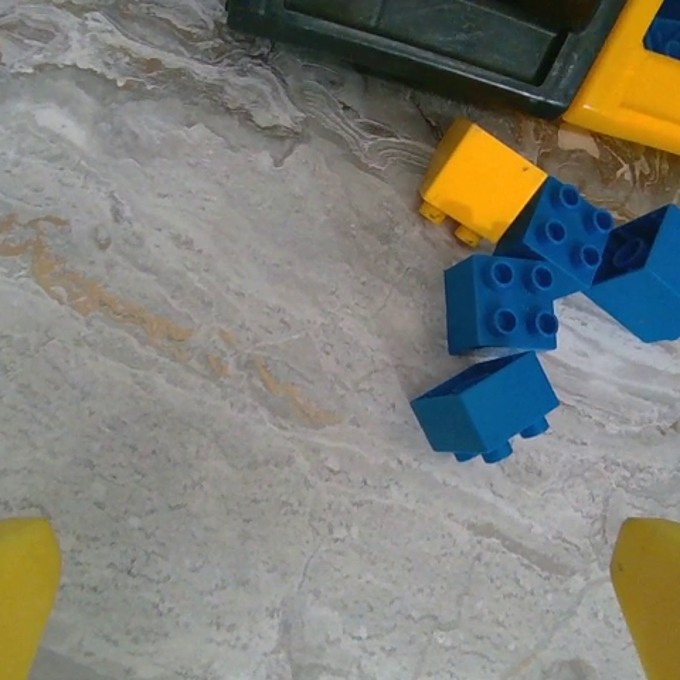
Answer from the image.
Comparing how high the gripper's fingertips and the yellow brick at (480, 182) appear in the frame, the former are lower.
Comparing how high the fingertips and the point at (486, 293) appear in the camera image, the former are lower.
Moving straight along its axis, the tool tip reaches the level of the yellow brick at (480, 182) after 12.3 cm.
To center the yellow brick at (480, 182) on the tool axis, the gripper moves 4.9 cm to the right and 3.9 cm up.
